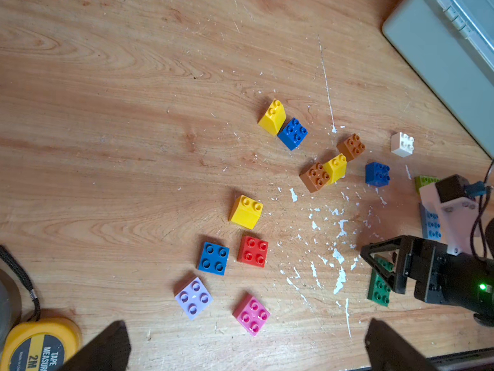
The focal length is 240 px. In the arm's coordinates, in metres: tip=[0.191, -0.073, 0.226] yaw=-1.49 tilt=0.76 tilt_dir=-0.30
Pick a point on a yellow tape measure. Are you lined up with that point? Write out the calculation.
Yellow tape measure: pixel (35, 356)
Where the gripper would land if it went straight down: (185, 279)
Gap right in the picture ~ -0.133 m
Gap up in the picture ~ -0.057 m
Picture right, in the arm's axes = (cos(yaw), sin(yaw)) = (cos(-1.49), sin(-1.49)) = (0.081, -0.997)
Picture up, in the arm's axes = (-sin(yaw), cos(yaw)) = (0.997, 0.081)
Move = gap right * picture right + gap up * picture up = -0.133 * (0.081, -0.997) + (-0.057) * (0.997, 0.081) = (-0.068, 0.128) m
New position = tip + move = (0.191, -0.073) + (-0.068, 0.128) = (0.123, 0.055) m
Length of the move = sqrt((-0.068)**2 + 0.128**2) = 0.145 m
Lined up (within 0.02 m)? 0.145 >= 0.02, so no
